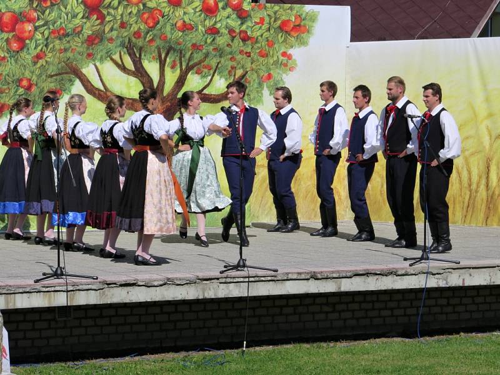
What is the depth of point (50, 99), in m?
14.680
